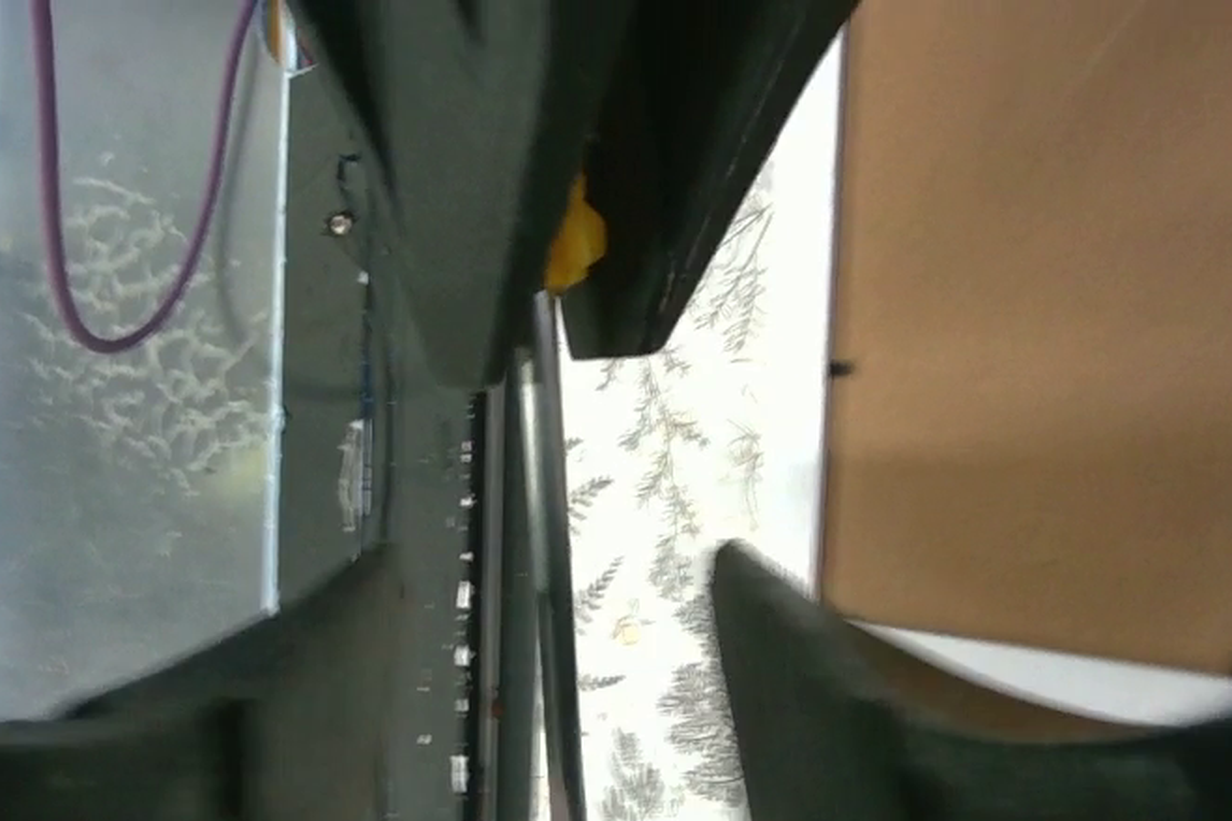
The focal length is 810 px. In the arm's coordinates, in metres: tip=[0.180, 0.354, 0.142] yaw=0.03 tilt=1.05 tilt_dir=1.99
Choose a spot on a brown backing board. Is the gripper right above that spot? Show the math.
Brown backing board: at (1088, 419)
Where the gripper would land: (769, 535)
Error right in the image ≈ 0.084 m
Error up in the image ≈ 0.030 m
Image right, in the arm's axes = (cos(yaw), sin(yaw)) = (cos(0.03), sin(0.03)) = (1.000, 0.030)
Image up, in the arm's axes = (-sin(yaw), cos(yaw)) = (-0.030, 1.000)
Move = error right * image right + error up * image up = 0.084 * (1.000, 0.030) + 0.030 * (-0.030, 1.000) = (0.083, 0.033) m
Target = tip + move = (0.180, 0.354) + (0.083, 0.033) = (0.263, 0.387) m
Length of the move = sqrt(0.083^2 + 0.033^2) = 0.089 m
Lined up (within 0.02 m)? 0.089 >= 0.02, so no
